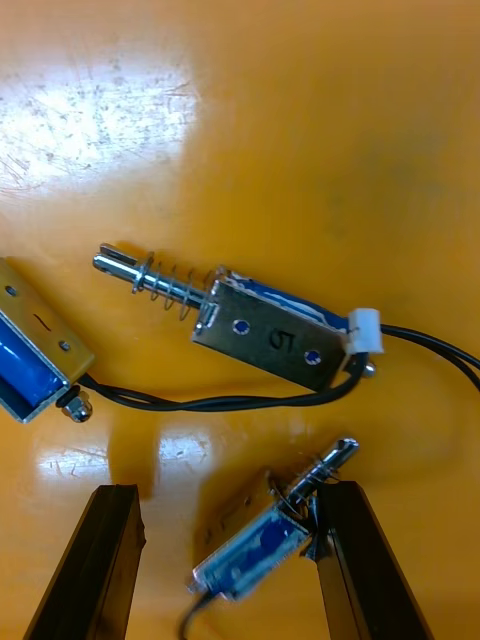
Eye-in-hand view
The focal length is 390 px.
Compare the depth of point (370, 493) and point (466, 121); which is closer to the camera?
point (466, 121)
How far is point (334, 590) from me, looking through this camera? No need to be exact. Don't use digits.
eighty-one millimetres
Along the viewing direction, how far away is point (366, 217)? No need to be exact. Don't use digits.
eighty-three millimetres
